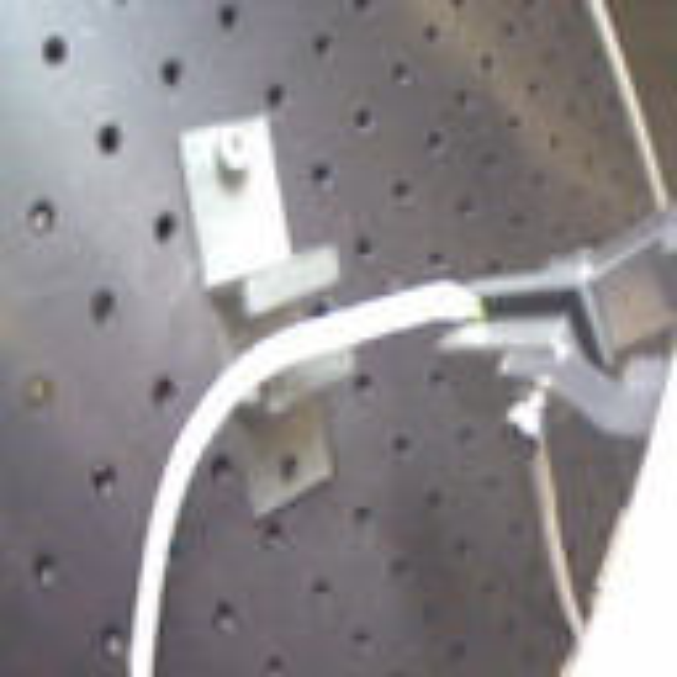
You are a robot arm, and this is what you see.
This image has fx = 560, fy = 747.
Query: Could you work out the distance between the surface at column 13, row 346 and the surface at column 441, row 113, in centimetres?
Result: 17.2 cm
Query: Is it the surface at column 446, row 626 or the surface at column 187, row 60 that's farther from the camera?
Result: The surface at column 446, row 626
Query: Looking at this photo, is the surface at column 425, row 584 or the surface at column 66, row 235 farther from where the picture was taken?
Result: The surface at column 425, row 584
